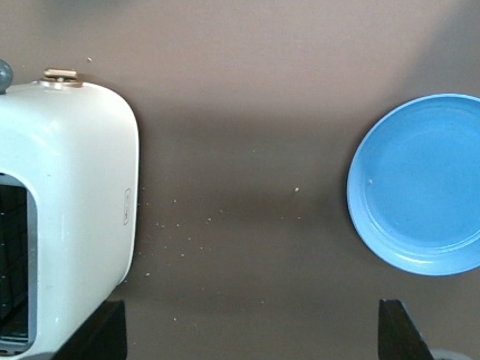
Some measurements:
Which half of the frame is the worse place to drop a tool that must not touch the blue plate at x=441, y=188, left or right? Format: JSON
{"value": "right"}

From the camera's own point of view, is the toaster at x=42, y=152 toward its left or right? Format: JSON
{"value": "left"}

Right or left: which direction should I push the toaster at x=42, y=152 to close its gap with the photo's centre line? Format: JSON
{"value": "right"}

